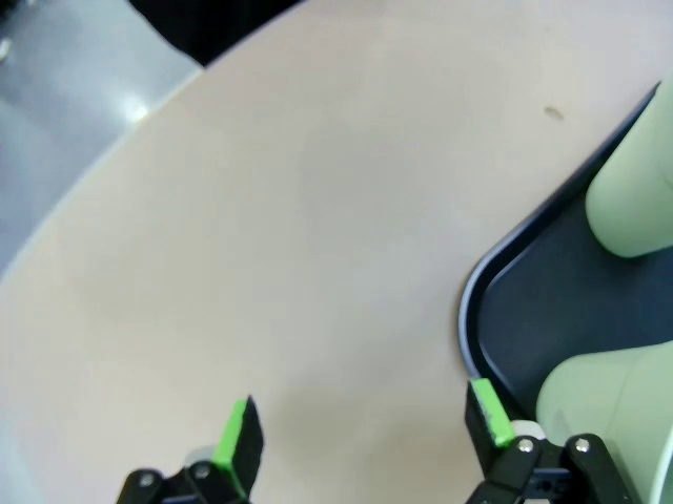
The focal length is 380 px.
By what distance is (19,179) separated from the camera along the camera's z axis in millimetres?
1148

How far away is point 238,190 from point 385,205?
0.087 metres

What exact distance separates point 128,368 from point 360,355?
0.497 ft

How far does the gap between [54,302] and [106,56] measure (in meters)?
1.485

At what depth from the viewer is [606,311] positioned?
0.167 metres

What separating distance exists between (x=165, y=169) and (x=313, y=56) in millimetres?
124

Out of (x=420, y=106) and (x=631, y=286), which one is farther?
(x=420, y=106)

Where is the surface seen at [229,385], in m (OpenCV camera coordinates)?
(-0.058, 0.073, 0.208)

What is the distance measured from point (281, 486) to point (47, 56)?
2077 millimetres

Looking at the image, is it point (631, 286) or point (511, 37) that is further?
point (511, 37)

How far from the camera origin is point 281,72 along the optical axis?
0.228 metres

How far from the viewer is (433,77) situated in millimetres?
216

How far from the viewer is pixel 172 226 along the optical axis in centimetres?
22.5

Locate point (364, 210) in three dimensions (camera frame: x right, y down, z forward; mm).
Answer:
(19, -27, 208)

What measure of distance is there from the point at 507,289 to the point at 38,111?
182.0cm

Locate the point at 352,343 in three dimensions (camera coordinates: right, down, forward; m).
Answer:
(0.012, 0.045, 0.201)

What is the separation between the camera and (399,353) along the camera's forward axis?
199 mm

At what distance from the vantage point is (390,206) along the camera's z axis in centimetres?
20.7

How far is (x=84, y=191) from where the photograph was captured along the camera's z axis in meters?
0.243

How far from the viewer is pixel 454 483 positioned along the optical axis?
0.599 ft
